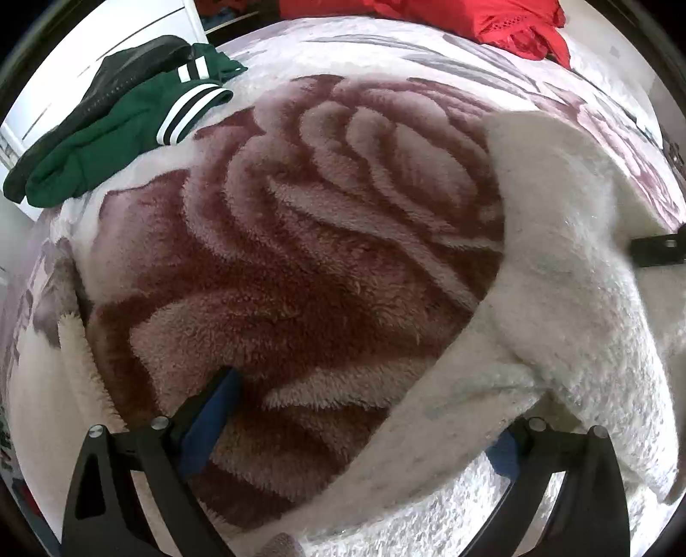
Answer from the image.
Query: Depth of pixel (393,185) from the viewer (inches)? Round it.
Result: 6 inches
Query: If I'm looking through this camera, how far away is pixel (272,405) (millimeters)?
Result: 101 millimeters
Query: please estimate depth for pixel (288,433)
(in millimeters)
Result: 96 millimeters
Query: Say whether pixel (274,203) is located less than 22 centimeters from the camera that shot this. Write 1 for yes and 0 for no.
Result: 1
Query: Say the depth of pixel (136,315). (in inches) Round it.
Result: 4 inches
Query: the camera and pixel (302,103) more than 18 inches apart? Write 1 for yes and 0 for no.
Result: 0
